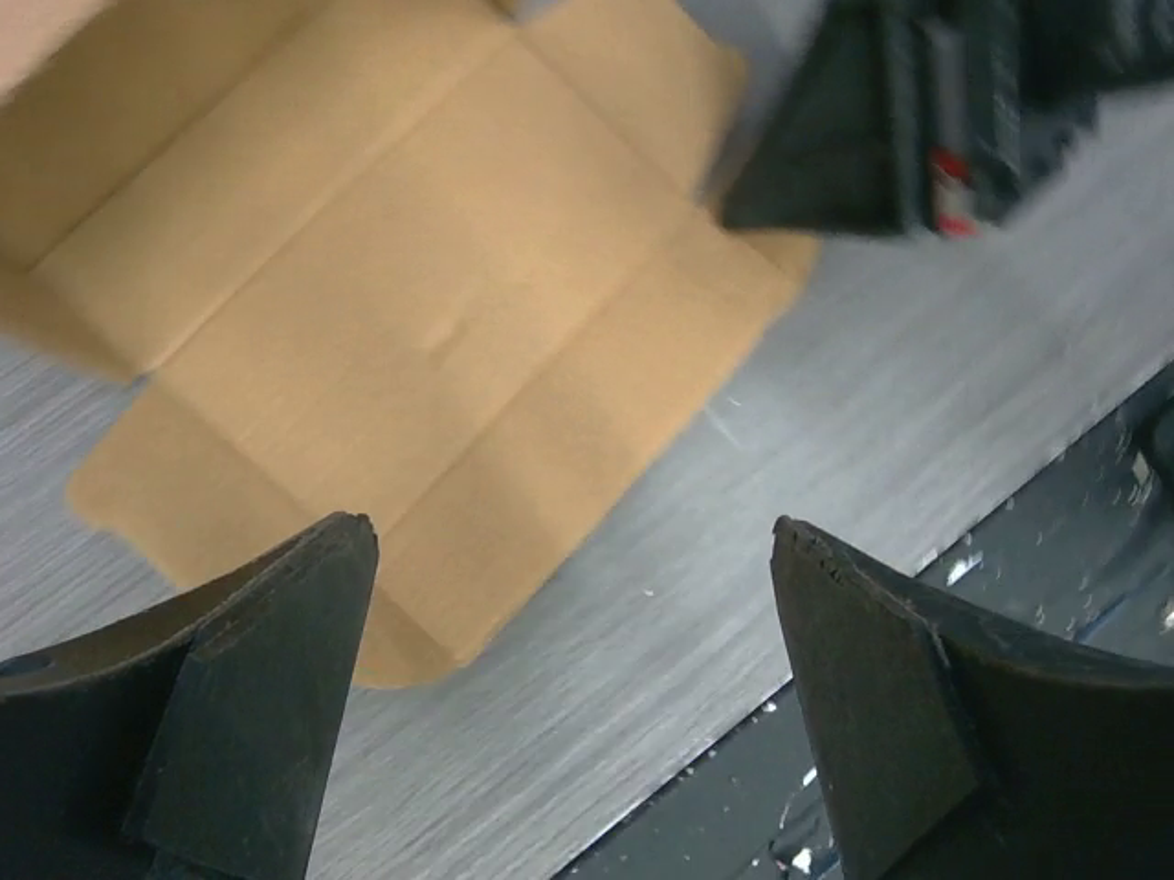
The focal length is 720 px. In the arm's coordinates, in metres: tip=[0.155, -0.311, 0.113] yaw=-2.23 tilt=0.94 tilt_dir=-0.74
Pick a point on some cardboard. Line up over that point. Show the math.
Cardboard: at (417, 279)
Spot straight below the gripper: (539, 515)
Gap right in the image ≈ -0.042 m
Gap up in the image ≈ 0.079 m
Image right, in the arm's axes = (cos(yaw), sin(yaw)) = (cos(-2.23), sin(-2.23)) = (-0.612, -0.790)
Image up, in the arm's axes = (-sin(yaw), cos(yaw)) = (0.790, -0.612)
Move = gap right × image right + gap up × image up = -0.042 × (-0.612, -0.790) + 0.079 × (0.790, -0.612) = (0.088, -0.015) m
Goal = tip + move = (0.155, -0.311) + (0.088, -0.015) = (0.243, -0.326) m
Length of the move = √(0.088² + (-0.015)²) = 0.089 m
Already lined up (within 0.02 m)? 0.089 ≥ 0.02, so no
